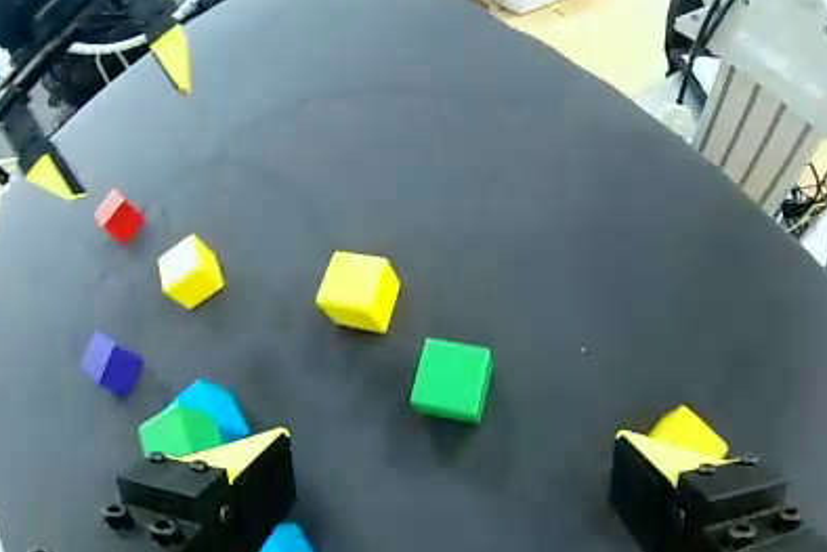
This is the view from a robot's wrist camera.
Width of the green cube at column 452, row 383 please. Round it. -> ~3 cm
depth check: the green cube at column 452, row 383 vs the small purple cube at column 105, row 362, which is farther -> the small purple cube
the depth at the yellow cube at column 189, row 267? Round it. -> ~24 cm
